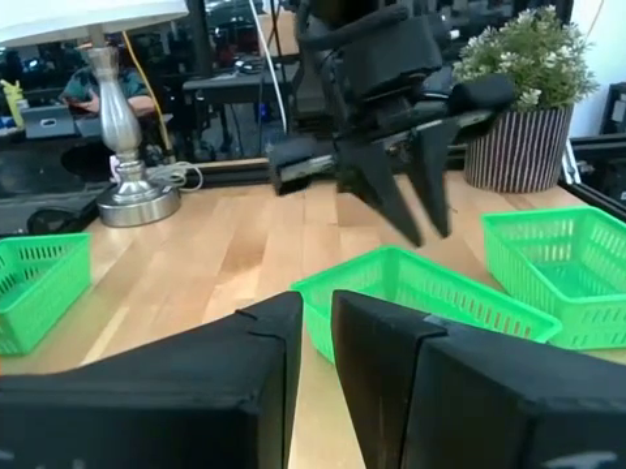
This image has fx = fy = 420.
Q1. Depth reading at point (401, 25)?
A1. approximately 28.8 centimeters

Q2. From the camera's point of view, is point (317, 331) or point (170, 113) farther away?
A2. point (170, 113)

Q3. What margin of depth does point (39, 149) have over point (376, 287)?
A3. approximately 124.1 centimeters

Q4. Give me the depth of point (153, 57).
A4. approximately 258.7 centimeters

Q5. What's the as-the-crow-flies distance from point (39, 149) to point (112, 52)?
A5. approximately 137.6 centimeters

